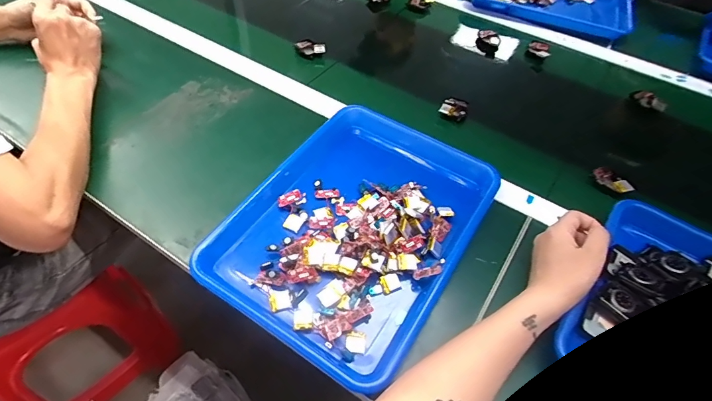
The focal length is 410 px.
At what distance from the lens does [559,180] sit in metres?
0.574

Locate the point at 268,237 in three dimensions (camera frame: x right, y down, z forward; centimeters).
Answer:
(-10.5, 4.4, 49.7)

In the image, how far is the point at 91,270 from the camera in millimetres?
721

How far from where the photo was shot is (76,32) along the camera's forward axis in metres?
0.566

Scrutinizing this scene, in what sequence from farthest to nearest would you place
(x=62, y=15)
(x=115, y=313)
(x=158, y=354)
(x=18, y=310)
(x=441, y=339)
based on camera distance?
(x=158, y=354) → (x=115, y=313) → (x=18, y=310) → (x=62, y=15) → (x=441, y=339)

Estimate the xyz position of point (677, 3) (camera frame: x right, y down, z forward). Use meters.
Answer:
(0.569, -0.347, 0.731)

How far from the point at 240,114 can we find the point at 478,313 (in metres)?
0.423

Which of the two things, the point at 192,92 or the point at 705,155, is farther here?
the point at 705,155

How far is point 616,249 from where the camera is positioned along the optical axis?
1.507ft

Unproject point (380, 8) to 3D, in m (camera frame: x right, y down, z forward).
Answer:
(0.048, -0.370, 0.797)

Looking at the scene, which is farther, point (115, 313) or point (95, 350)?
point (95, 350)

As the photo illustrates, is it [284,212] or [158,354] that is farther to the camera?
[158,354]

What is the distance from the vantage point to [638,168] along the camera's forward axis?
0.859m

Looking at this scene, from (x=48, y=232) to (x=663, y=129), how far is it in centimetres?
88.5

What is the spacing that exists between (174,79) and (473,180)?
48.1cm

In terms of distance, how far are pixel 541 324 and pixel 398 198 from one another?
0.213 meters

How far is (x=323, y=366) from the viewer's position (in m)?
0.383

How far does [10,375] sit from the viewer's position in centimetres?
76.7

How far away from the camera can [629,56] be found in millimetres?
672

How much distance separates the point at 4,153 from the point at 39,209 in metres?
0.076

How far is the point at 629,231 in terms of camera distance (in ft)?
1.638

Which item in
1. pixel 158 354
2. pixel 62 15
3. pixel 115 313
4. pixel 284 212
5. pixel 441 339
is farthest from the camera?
pixel 158 354

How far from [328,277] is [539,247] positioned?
0.760 feet
